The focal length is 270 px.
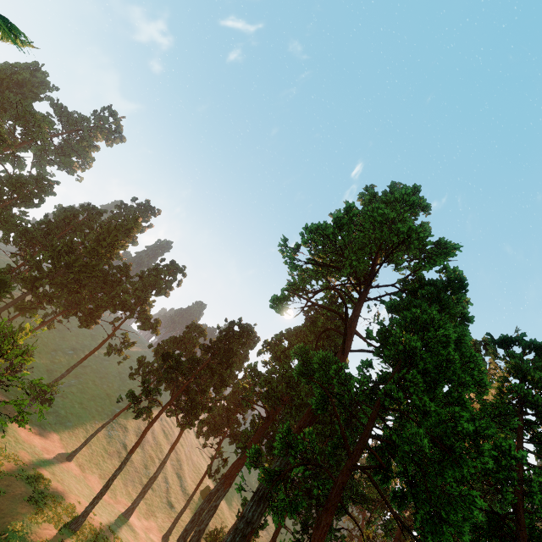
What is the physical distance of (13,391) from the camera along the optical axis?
38594mm

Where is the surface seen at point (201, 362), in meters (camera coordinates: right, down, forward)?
(-8.91, 11.61, 34.56)

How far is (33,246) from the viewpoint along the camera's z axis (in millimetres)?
49000

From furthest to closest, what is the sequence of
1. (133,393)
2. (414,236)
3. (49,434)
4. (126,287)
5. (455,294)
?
(126,287), (49,434), (133,393), (414,236), (455,294)

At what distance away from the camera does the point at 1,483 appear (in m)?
21.8

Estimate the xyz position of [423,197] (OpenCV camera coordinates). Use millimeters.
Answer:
(18230, -8785, 32500)

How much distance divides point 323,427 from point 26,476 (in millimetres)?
28009

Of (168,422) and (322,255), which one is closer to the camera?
(322,255)

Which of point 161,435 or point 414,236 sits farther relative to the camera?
point 161,435

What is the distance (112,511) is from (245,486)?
5797 cm

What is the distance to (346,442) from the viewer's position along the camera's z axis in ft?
46.2

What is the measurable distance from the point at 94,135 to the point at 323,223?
72.7 m

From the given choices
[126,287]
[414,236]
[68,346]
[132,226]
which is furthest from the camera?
[68,346]

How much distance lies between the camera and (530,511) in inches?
540

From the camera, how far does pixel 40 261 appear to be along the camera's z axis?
43312 millimetres

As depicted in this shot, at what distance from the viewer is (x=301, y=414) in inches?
1163

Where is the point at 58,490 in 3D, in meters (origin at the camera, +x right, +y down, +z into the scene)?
(-20.08, 20.72, 25.55)

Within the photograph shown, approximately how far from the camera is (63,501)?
80.5ft

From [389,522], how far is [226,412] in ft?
86.6

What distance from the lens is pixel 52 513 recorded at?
22172 mm

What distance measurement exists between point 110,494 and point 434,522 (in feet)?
136

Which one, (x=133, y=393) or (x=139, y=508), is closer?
(x=133, y=393)

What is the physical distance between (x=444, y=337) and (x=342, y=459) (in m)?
19.0
